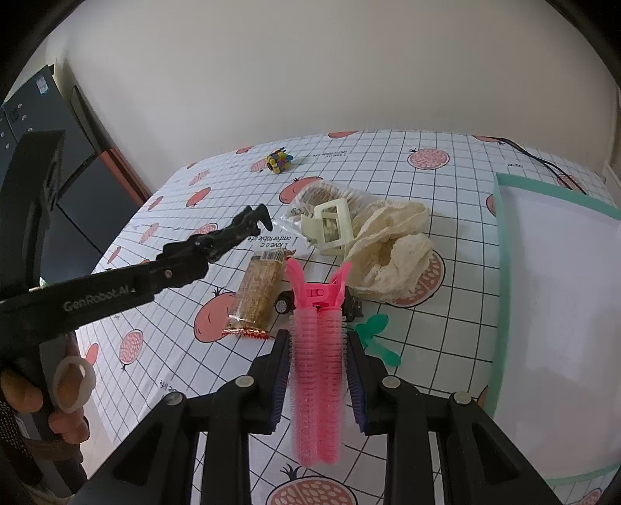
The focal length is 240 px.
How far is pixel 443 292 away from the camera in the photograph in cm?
18.0

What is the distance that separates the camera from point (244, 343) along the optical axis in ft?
0.704

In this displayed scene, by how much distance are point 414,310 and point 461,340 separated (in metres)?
0.047

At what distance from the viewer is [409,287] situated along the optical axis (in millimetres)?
157

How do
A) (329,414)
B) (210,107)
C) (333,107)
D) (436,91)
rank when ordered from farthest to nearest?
(210,107)
(333,107)
(436,91)
(329,414)

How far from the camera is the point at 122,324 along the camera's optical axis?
30.9 cm

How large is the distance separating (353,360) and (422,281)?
13.0 centimetres

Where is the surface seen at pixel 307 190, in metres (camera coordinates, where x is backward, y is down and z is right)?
(-0.266, -0.097, -0.009)

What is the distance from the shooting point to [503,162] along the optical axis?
246 mm

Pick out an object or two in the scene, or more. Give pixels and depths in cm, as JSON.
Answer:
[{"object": "pink hair roller clip", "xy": [316, 368], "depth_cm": 10.3}, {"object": "mint-edged tray", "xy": [505, 272], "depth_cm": 14.8}]

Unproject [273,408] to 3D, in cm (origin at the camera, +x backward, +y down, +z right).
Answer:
(-7.0, 4.5, -1.4)

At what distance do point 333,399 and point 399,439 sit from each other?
0.054 metres

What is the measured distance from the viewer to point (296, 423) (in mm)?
100

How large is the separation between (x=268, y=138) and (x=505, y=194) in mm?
633

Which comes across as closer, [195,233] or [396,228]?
[396,228]

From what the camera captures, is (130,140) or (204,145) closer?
(204,145)

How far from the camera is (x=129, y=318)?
1.017 feet

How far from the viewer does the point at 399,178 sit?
28.7 cm
